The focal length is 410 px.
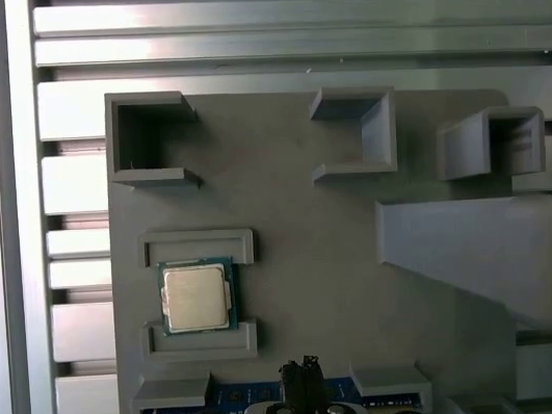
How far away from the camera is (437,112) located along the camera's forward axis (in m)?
0.224

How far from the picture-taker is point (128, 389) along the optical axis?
0.215m

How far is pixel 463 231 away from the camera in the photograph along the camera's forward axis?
0.413 ft

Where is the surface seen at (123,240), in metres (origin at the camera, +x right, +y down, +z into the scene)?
(-0.080, 0.018, 0.215)

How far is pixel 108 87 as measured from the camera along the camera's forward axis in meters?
0.222

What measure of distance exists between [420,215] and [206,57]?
0.140 metres

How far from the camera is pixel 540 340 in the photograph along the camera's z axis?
231mm

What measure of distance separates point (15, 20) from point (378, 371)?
0.269 meters

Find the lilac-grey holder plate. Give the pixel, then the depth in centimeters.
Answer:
[299, 182], 21.9 centimeters

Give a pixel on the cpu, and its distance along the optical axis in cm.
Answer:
[195,298], 20.3 cm

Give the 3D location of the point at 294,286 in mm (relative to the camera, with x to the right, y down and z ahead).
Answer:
(10, 42, 218)

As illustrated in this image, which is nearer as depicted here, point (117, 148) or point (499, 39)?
point (117, 148)

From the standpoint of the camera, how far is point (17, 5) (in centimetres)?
22.1

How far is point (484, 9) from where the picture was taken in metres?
0.231

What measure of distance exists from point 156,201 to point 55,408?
0.127 metres

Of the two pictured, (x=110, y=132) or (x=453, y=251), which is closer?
(x=453, y=251)

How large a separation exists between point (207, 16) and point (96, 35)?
0.061 m

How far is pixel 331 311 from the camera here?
0.719 ft

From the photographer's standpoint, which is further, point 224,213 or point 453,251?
point 224,213
